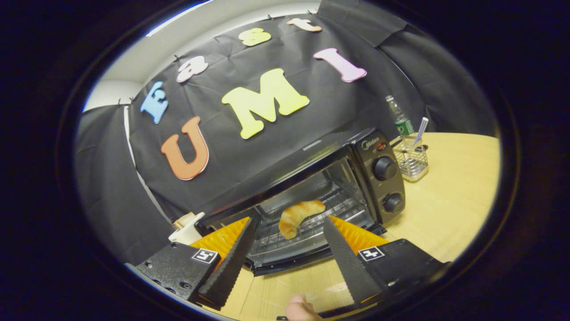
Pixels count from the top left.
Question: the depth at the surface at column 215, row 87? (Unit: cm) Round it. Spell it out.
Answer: fifty-nine centimetres

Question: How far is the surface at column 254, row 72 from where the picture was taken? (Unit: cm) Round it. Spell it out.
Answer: fifty-eight centimetres

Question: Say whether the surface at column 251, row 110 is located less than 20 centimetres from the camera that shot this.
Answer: nope

